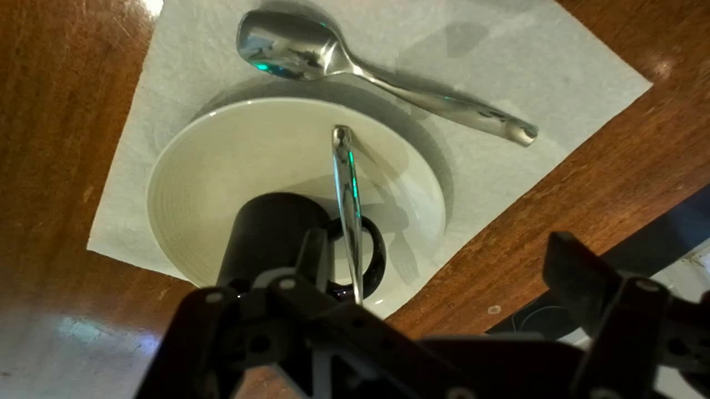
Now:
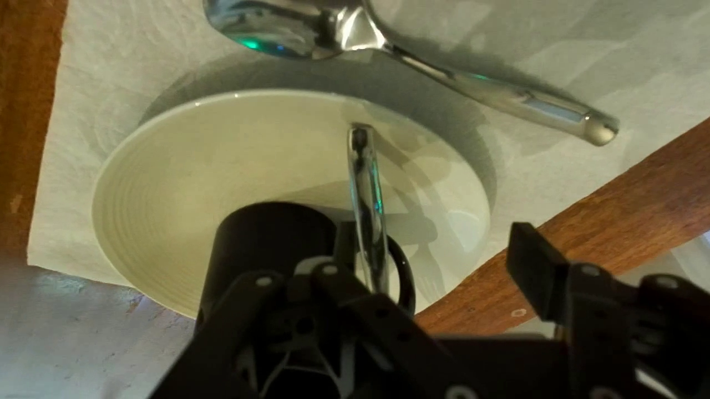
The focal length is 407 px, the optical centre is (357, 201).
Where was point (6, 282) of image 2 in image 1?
[66, 266]
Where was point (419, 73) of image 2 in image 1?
[383, 91]
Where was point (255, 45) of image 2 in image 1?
[265, 67]
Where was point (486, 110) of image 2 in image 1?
[435, 118]
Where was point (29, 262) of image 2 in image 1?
[88, 247]
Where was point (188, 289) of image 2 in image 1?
[210, 269]
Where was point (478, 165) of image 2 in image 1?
[435, 163]
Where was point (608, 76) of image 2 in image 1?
[521, 93]
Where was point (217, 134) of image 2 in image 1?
[240, 133]
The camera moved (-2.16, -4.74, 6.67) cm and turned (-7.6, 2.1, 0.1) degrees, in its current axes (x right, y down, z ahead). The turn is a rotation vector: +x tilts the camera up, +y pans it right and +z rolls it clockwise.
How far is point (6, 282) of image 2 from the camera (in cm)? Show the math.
Same point in image 1: (66, 266)
Lens distortion: small
Corrected for the turn = (66, 266) rotated by (7.6, -2.1, -0.1) degrees = (47, 213)
Shift in y = 213 − 282 = -69 px
Pixels from centre = 213 − 201 = 12 px
Depth = (focal length × move down − pixels from centre × move ahead) / shift = (407 × (-4.74) − 12 × 6.67) / (-69) = (-1929.18 − 80.04) / (-69) = -2009.22 / (-69) = 29.1 cm
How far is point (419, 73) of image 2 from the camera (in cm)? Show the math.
Same point in image 1: (383, 91)
Lens distortion: small
Corrected for the turn = (383, 91) rotated by (7.6, -2.1, -0.1) degrees = (369, 31)
Shift in x = 369 − 419 = -50 px
Pixels from centre = 369 − 357 = 12 px
Depth = (focal length × move right − pixels from centre × move ahead) / shift = (407 × (-2.16) − 12 × 6.67) / (-50) = (-879.12 − 80.04) / (-50) = -959.16 / (-50) = 19.2 cm
